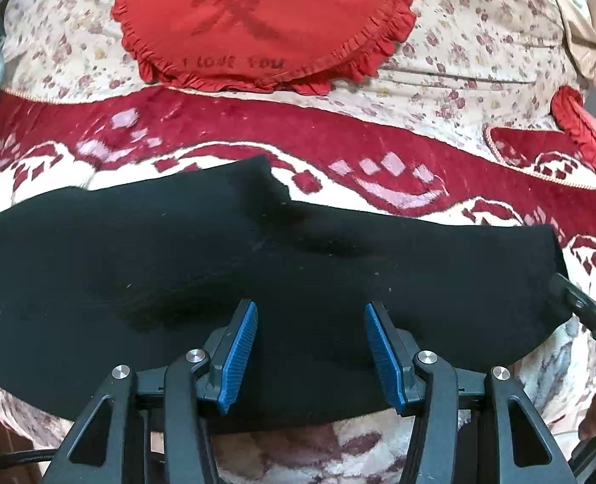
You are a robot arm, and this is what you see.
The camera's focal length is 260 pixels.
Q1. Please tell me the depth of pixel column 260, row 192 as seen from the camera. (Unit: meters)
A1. 0.15 meters from the camera.

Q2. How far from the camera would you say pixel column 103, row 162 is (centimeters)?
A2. Somewhere near 17 centimeters.

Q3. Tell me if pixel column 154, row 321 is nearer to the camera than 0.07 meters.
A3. no

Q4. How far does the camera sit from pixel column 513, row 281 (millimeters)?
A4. 163 millimeters or so.

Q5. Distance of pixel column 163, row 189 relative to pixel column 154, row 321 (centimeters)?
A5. ~8 centimeters

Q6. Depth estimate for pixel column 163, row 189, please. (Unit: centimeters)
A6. 14 centimeters, roughly.

